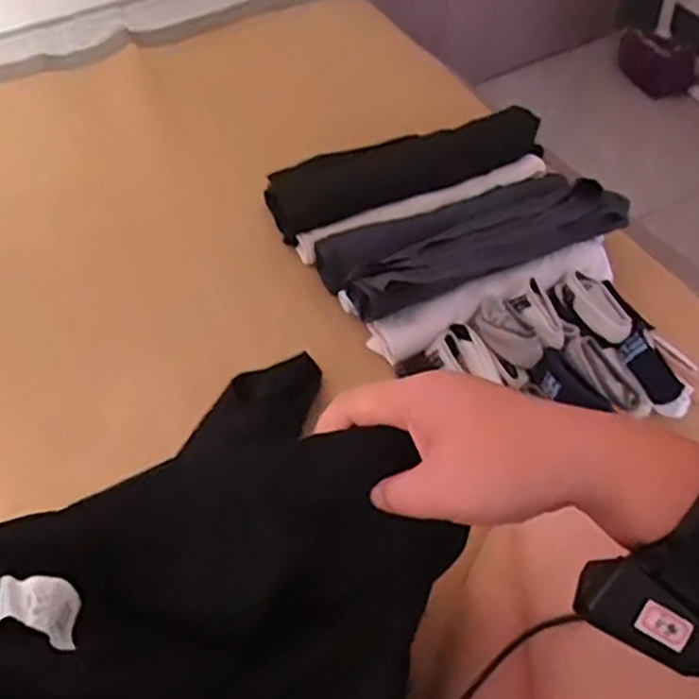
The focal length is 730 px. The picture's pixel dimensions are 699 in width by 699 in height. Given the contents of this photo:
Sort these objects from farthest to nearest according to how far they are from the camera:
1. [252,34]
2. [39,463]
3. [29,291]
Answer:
[252,34], [29,291], [39,463]

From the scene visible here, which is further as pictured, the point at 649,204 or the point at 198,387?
the point at 649,204

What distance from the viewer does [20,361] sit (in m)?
0.828

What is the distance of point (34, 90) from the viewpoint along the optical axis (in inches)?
39.50

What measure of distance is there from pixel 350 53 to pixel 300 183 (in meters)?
0.317

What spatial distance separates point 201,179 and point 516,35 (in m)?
1.013

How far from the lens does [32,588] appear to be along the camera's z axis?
1.167 ft

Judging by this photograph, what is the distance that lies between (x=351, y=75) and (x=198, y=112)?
21.8cm

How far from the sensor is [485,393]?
368 millimetres

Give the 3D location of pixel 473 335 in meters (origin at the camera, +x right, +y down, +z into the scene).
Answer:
(0.132, -0.015, 0.782)

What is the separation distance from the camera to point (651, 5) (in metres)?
1.629

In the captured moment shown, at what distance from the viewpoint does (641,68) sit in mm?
1674

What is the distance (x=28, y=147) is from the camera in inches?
36.99

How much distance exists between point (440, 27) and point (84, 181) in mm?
936

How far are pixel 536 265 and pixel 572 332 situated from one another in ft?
0.281

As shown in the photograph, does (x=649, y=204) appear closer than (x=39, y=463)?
No

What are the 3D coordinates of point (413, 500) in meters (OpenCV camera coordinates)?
(0.032, 0.076, 0.371)

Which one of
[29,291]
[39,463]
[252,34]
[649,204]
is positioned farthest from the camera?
[649,204]

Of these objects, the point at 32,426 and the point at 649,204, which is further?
the point at 649,204

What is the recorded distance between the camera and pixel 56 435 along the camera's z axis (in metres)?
0.792

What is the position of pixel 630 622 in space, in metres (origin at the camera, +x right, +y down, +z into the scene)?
(0.130, 0.126, 0.338)

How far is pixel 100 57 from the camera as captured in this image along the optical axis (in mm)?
1063

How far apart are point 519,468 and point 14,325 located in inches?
26.75
